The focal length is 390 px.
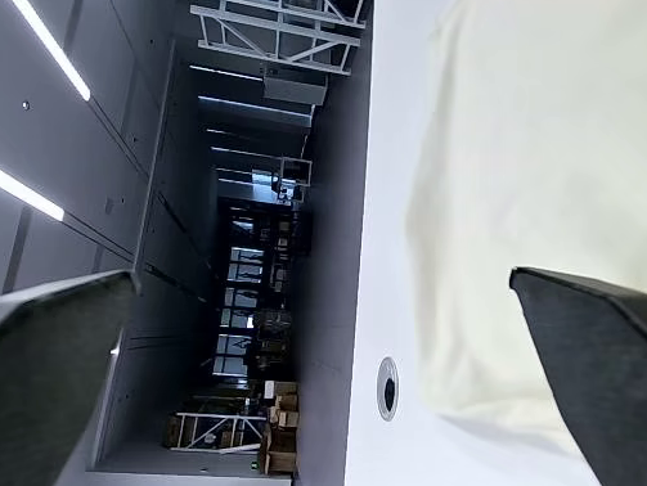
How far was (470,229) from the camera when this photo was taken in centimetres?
30.4

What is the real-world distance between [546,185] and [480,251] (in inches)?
2.88

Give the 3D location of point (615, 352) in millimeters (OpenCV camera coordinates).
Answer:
(46, 17, 57)

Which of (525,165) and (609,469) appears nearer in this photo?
(609,469)

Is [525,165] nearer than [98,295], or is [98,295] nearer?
[98,295]

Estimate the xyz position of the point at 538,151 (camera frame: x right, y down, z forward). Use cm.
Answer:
(13.1, -5.6, 23.3)

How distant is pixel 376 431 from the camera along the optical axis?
0.453 m

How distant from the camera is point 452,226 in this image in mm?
342

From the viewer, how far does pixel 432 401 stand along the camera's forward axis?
1.001 feet

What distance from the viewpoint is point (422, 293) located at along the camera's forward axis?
1.255 feet

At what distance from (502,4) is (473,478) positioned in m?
0.359

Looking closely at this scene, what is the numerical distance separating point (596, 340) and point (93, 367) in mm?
94

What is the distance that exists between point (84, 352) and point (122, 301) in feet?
0.054

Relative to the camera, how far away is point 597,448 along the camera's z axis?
0.062 m

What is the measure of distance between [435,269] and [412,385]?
0.376ft

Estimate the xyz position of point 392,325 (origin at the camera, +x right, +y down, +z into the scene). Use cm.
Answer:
(8.5, 10.2, 46.7)

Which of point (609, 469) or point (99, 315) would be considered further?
point (99, 315)

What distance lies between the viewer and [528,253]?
0.221 meters

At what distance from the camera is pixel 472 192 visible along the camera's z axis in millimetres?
312

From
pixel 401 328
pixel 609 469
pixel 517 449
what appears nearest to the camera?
pixel 609 469

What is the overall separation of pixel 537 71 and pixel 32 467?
0.991ft

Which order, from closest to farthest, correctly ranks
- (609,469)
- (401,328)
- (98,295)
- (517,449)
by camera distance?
(609,469), (98,295), (517,449), (401,328)

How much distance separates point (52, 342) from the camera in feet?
0.221
